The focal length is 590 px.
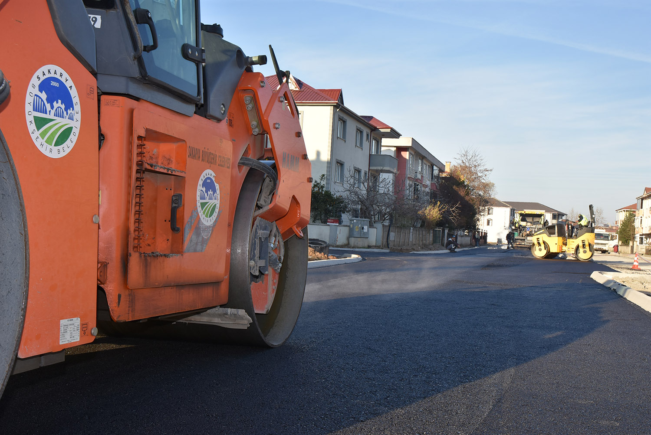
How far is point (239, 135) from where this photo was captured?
4.18 metres

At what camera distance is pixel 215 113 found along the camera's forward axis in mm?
3768

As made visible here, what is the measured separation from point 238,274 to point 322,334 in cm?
202

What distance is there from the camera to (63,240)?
7.46 feet

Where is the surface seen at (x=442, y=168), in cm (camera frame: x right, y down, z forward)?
(1357, -571, 6819)

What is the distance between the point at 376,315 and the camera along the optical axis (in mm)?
7250

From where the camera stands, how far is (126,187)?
2762 millimetres

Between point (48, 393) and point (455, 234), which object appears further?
point (455, 234)

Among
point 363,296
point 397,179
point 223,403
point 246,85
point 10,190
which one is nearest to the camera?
point 10,190

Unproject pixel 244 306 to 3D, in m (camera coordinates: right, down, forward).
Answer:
(-0.57, 0.63, 4.11)

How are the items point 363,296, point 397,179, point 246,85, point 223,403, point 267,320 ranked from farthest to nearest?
point 397,179 > point 363,296 > point 267,320 > point 246,85 > point 223,403

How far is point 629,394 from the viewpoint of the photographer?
4121mm

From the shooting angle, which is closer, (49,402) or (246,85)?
(49,402)

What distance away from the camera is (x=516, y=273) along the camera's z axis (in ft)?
57.0

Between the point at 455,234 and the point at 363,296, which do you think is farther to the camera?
the point at 455,234

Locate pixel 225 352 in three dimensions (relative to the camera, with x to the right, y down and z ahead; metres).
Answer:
(-0.81, 1.09, 4.73)

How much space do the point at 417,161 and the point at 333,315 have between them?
170 ft

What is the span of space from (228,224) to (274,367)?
1204 millimetres

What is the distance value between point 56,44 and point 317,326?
451 centimetres

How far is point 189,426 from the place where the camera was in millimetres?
3035

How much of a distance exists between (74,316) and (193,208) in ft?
3.65

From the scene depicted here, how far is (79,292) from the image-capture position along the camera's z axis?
2371mm

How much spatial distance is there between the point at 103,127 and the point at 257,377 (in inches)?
83.3
